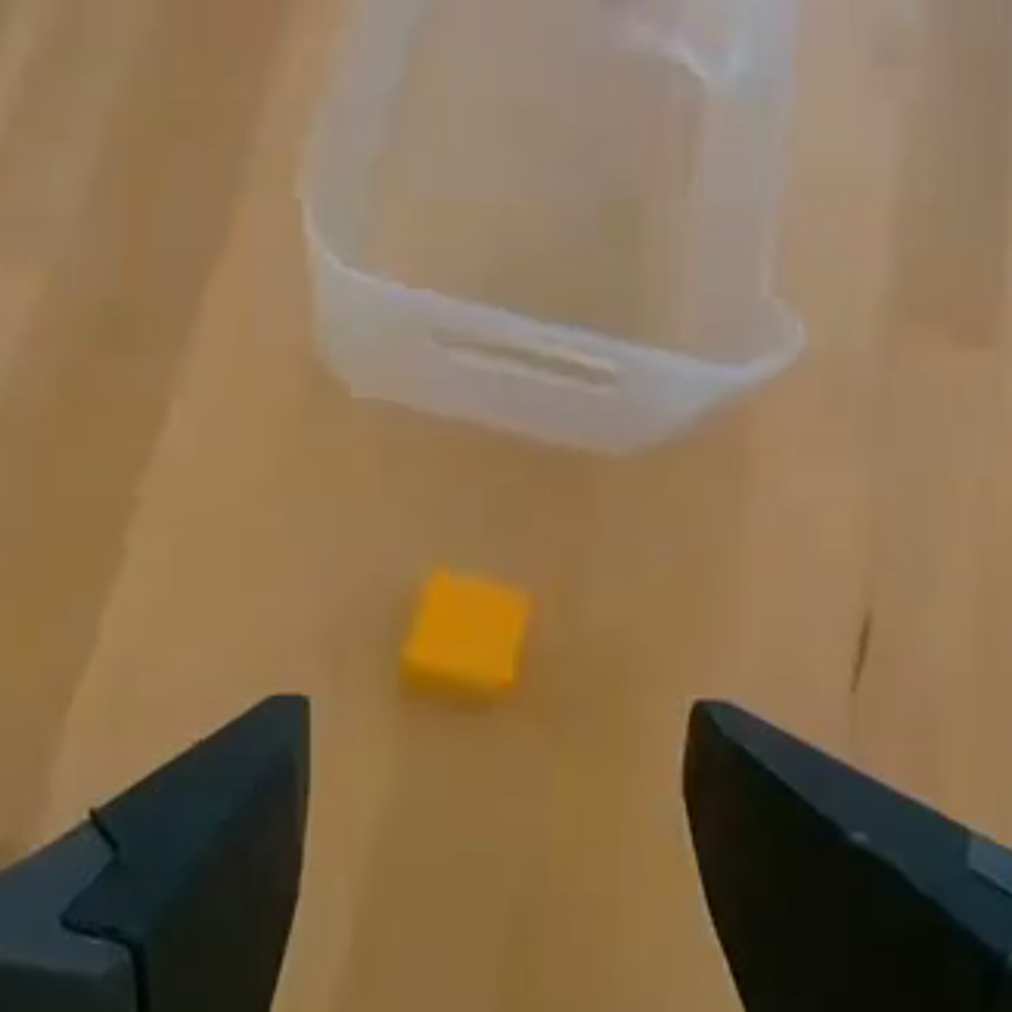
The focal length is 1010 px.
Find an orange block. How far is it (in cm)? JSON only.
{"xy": [473, 609], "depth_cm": 28.7}
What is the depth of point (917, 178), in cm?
39.0
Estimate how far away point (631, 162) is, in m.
0.372
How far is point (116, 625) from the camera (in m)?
0.298
